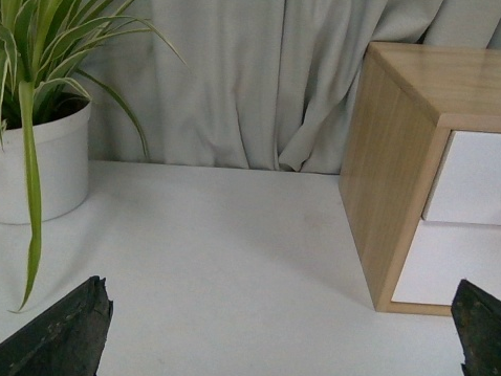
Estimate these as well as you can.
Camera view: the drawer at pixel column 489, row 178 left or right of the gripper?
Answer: Right.
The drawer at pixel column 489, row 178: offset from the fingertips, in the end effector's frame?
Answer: Right 18.9 cm, down 6.8 cm, forward 21.8 cm.
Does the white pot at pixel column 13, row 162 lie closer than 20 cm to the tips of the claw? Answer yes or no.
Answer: No.
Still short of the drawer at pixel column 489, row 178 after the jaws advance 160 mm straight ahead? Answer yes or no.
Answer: Yes.
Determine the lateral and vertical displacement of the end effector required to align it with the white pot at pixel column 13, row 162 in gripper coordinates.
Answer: Left 24.8 cm, down 10.4 cm.
